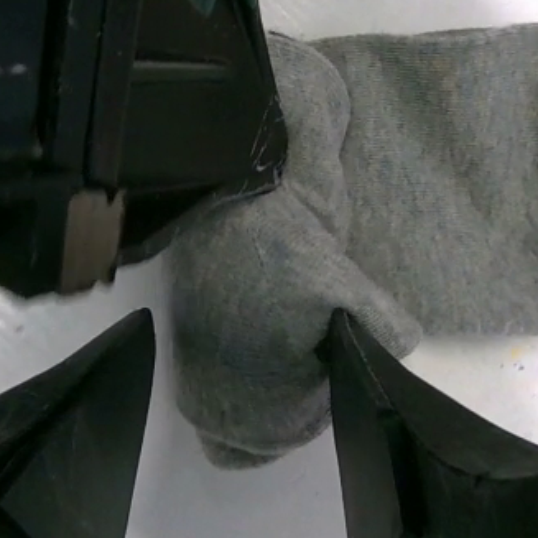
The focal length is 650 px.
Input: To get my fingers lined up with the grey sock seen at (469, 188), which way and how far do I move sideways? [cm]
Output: 5.9 cm to the right to line up with the grey sock seen at (469, 188).
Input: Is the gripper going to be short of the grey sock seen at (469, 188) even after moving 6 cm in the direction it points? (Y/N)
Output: N
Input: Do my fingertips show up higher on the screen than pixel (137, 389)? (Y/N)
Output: Y.
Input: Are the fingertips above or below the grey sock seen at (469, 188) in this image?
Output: The fingertips appear below the grey sock seen at (469, 188) in the image.
